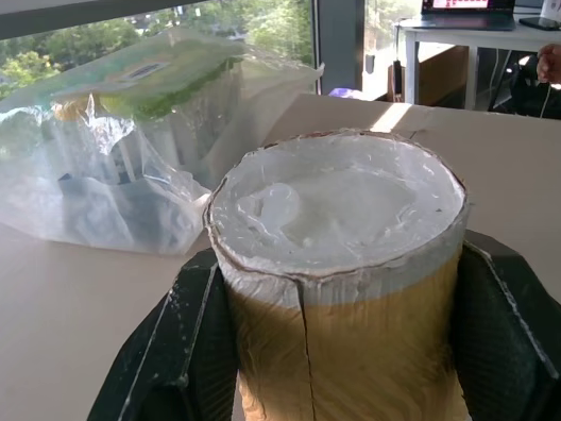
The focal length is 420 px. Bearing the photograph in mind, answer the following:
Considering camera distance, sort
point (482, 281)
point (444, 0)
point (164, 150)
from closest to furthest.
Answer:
1. point (482, 281)
2. point (164, 150)
3. point (444, 0)

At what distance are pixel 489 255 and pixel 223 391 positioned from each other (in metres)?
0.05

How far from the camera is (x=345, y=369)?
71 millimetres

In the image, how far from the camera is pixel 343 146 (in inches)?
4.05

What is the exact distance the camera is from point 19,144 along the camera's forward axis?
0.35m

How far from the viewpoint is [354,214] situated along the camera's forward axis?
8.1cm

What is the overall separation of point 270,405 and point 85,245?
335 mm

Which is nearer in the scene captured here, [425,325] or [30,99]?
[425,325]

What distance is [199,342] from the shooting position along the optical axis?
2.44 inches

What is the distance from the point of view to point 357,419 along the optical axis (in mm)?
76

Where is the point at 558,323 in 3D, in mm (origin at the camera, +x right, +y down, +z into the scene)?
(41, 17, 59)

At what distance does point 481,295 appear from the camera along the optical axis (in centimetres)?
6.9

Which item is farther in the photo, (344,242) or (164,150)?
(164,150)

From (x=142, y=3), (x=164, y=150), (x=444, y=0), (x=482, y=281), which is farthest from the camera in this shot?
(x=444, y=0)

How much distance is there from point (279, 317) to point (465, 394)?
38 mm

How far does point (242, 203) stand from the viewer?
8.8 centimetres

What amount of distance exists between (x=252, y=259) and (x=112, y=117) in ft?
0.97

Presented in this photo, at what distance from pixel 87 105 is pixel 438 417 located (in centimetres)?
33.2

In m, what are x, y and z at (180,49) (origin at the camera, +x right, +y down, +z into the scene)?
(-0.106, -0.170, 0.453)

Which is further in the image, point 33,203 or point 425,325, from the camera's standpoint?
point 33,203

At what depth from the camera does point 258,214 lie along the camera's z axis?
0.08m

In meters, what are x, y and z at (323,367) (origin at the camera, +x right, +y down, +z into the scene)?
(0.008, 0.027, 0.072)

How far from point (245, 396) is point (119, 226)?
309 millimetres
